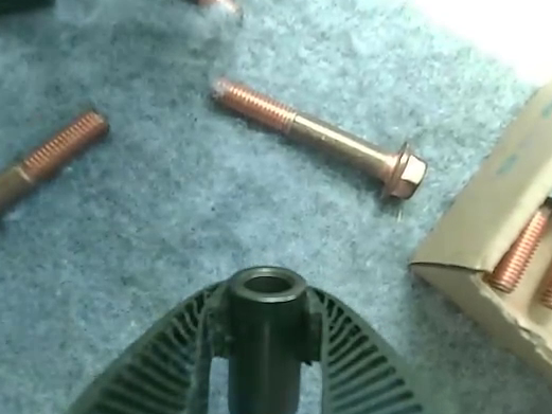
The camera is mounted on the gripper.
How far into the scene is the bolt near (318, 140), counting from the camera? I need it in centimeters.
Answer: Roughly 15.7 cm.
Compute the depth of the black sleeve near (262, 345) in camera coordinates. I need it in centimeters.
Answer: Roughly 11.5 cm.
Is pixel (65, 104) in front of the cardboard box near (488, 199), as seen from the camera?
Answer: No.
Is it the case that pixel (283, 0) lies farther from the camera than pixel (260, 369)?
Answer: Yes.
